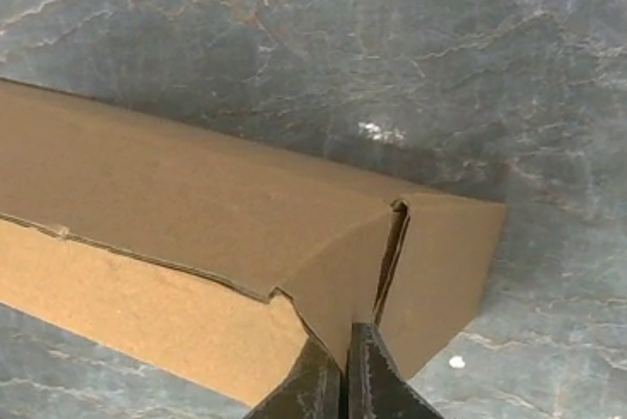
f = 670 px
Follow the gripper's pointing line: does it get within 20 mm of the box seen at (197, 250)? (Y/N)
N.
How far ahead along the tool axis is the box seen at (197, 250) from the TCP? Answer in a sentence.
Along the tool axis, the box seen at (197, 250) sits beyond the tool tip by 13 mm.
